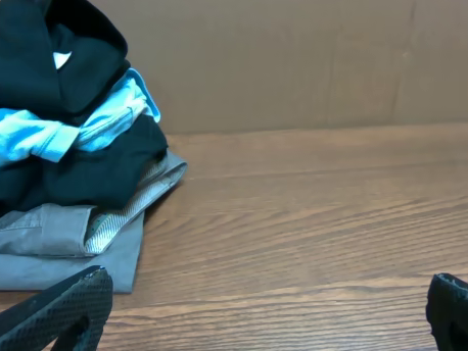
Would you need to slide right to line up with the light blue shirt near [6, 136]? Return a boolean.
false
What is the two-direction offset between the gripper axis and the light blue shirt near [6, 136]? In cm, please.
22.0 cm left; 2.4 cm down
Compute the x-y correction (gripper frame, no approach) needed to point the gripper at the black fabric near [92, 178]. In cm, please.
16.7 cm left; 7.1 cm down
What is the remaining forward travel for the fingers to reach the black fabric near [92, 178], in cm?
20.0 cm
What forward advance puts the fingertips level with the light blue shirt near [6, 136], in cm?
18.4 cm
